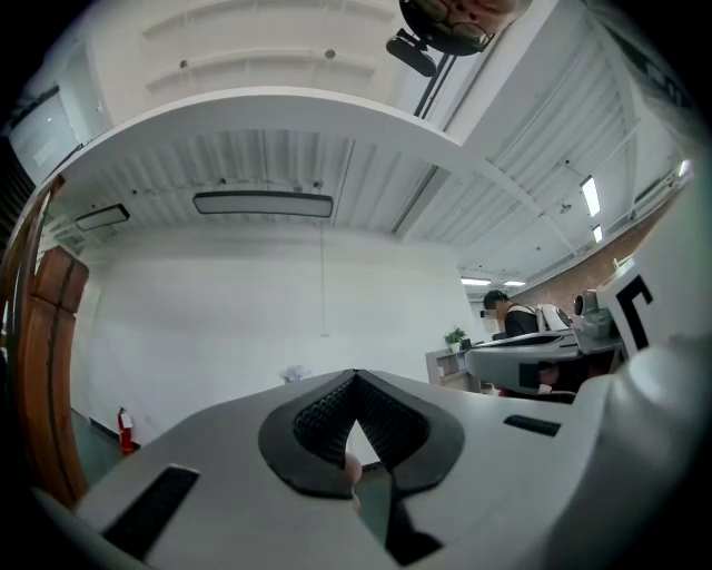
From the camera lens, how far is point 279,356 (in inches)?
50.71

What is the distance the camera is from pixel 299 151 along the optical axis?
1.15 m

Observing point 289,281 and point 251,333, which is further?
point 289,281

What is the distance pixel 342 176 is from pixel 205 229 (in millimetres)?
1727

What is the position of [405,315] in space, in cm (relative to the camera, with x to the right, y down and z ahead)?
(53.6, 33.5, 179.6)

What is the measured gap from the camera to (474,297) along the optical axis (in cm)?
445.7

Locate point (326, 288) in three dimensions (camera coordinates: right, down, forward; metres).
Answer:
(-0.308, 0.036, 1.673)

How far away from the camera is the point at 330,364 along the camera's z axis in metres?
1.38

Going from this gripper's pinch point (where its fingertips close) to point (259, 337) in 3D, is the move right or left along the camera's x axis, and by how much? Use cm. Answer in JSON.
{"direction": "left", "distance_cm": 85.1}

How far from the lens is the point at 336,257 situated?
1.87 m

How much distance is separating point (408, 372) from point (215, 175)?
2.69 meters

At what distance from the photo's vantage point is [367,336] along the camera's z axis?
1.58 m

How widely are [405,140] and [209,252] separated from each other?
2.14 m

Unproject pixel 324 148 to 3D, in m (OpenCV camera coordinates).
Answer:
(-0.272, -1.141, 1.157)

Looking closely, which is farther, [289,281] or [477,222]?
[477,222]

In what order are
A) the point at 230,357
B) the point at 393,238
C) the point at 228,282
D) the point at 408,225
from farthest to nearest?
the point at 393,238
the point at 408,225
the point at 228,282
the point at 230,357

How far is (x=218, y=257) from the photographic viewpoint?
4.838 feet

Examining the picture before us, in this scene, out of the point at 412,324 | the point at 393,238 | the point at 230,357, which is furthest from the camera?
the point at 393,238

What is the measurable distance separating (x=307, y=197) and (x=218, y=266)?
1.17 m

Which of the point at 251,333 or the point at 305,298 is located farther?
the point at 305,298

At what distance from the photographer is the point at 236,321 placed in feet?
4.25

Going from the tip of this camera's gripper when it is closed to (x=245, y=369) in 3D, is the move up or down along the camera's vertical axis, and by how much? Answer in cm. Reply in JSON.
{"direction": "down", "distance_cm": 64.3}

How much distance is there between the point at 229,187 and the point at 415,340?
2.47 metres

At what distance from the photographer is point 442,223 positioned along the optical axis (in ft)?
7.07

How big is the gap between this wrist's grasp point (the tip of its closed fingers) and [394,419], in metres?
0.05

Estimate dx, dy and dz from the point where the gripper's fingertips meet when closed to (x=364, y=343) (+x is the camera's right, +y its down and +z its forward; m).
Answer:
(0.062, 0.499, 1.429)

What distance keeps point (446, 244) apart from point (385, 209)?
142.9 cm
